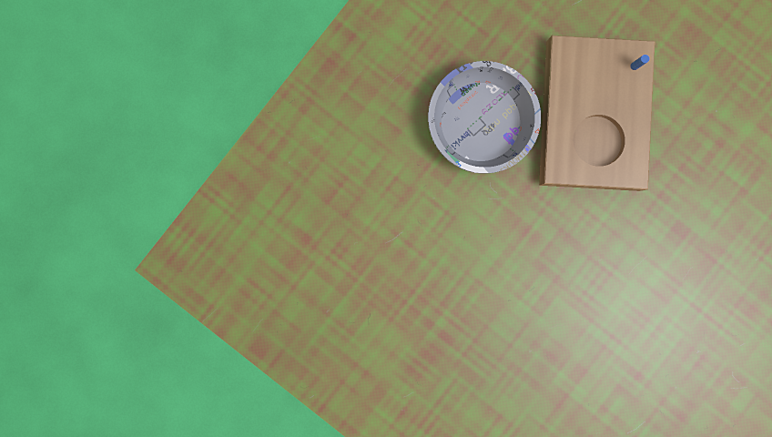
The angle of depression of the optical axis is 88 deg.
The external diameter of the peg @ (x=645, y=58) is 0.5 cm.
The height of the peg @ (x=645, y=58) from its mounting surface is 1.6 cm.
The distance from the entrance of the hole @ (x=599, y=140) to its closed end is 0.6 cm.
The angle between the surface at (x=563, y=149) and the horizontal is 0 deg.
